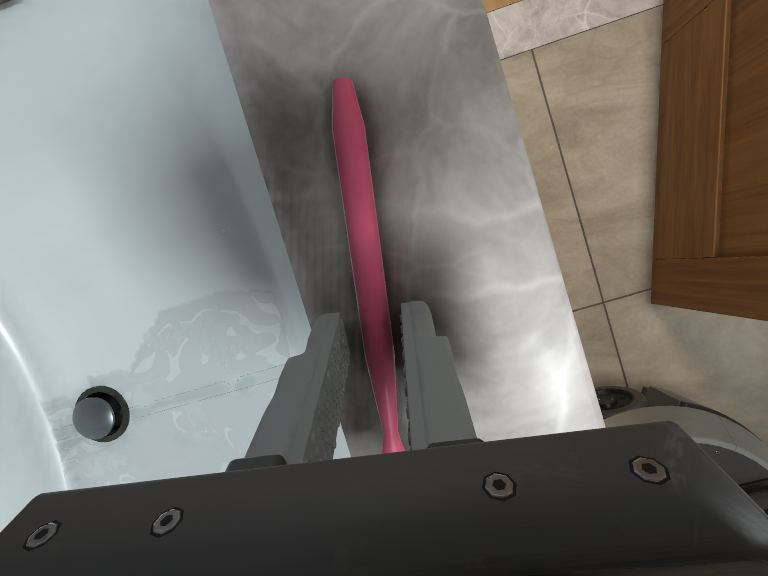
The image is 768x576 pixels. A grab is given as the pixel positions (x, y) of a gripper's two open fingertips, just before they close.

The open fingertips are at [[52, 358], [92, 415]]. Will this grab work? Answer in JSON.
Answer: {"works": false, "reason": "finger_hits_object"}

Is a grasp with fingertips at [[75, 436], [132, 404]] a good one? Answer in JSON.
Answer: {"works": true}

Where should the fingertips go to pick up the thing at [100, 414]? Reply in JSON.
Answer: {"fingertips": [[81, 386], [118, 443]]}

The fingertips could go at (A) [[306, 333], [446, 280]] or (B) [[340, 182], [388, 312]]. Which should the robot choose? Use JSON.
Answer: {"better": "A", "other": "too_narrow"}

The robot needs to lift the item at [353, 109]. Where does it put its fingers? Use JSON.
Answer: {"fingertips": [[326, 278], [412, 266]]}

